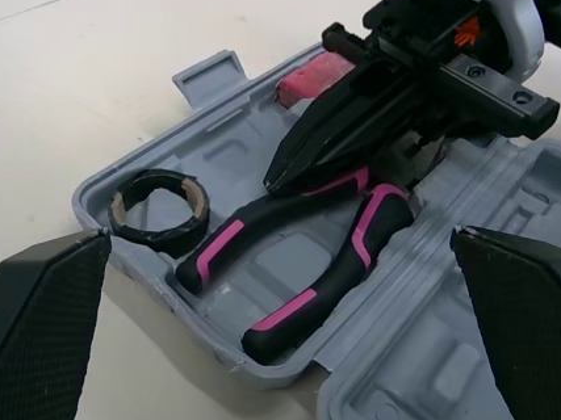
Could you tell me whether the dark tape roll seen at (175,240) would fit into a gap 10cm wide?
yes
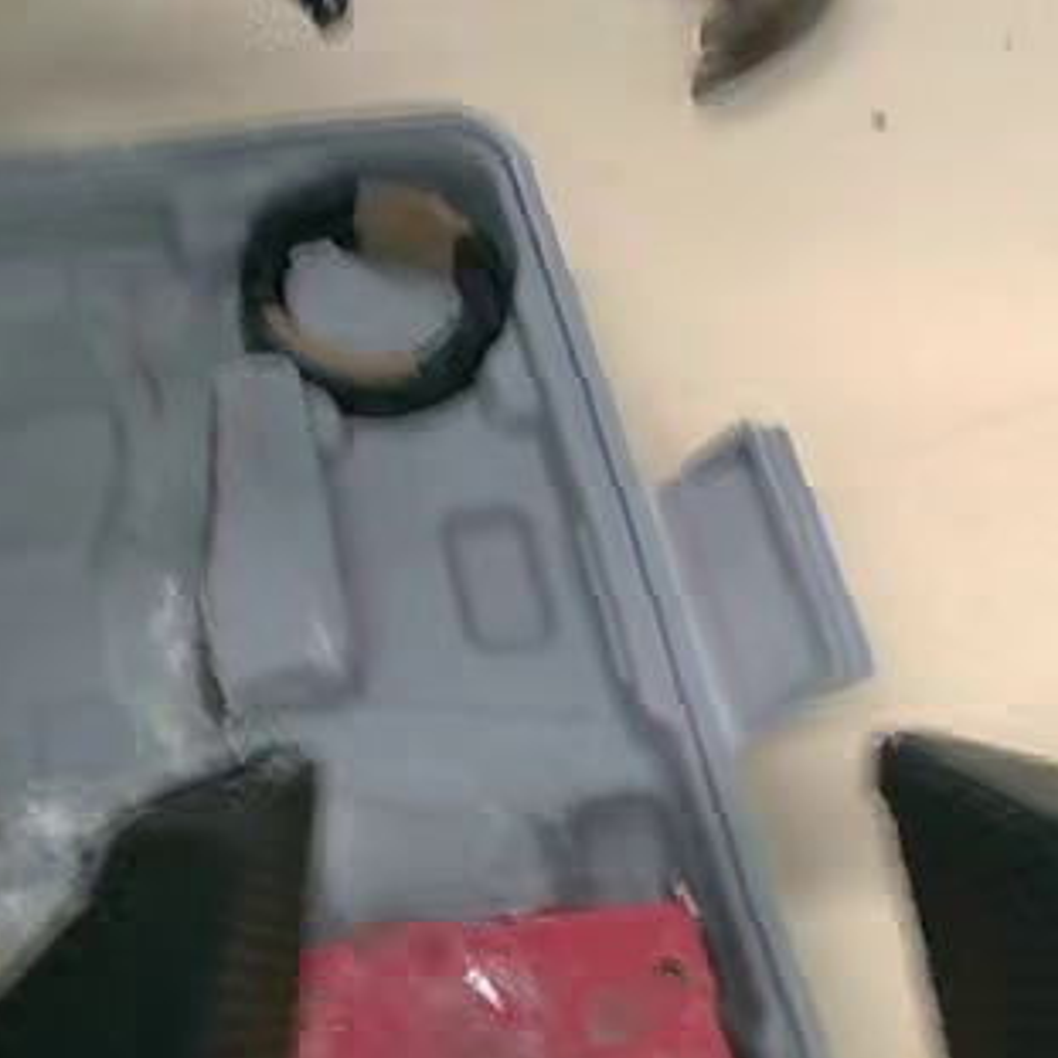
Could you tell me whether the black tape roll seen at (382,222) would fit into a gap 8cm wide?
yes
